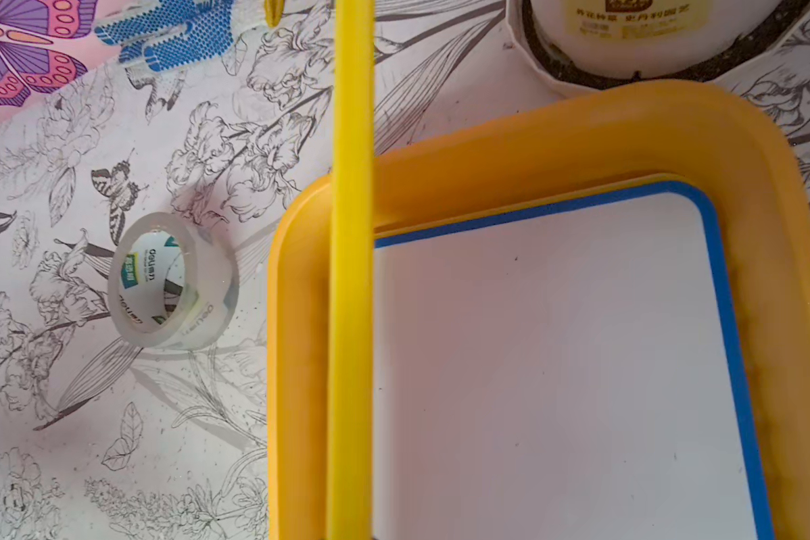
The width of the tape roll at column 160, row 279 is 4.4 inches.
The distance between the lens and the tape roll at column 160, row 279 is 16.6 inches.
